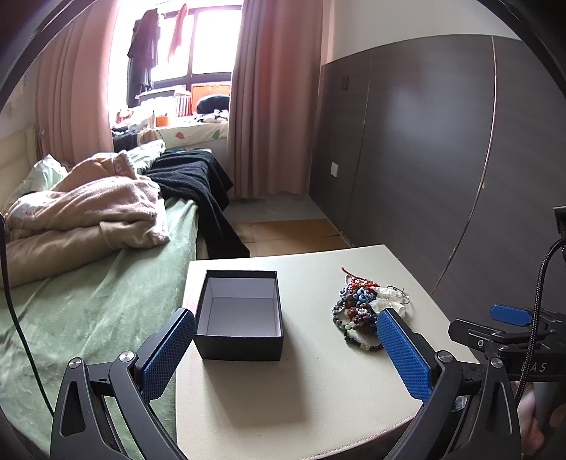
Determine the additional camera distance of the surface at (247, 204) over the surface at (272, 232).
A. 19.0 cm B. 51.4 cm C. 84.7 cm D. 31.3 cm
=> D.
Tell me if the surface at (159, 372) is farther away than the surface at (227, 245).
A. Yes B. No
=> B.
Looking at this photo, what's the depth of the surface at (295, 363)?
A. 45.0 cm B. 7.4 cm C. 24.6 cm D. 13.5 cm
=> C.
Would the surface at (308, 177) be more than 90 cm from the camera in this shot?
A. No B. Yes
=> B.
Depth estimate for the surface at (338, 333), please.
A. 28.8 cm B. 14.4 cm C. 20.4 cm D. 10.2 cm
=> A.
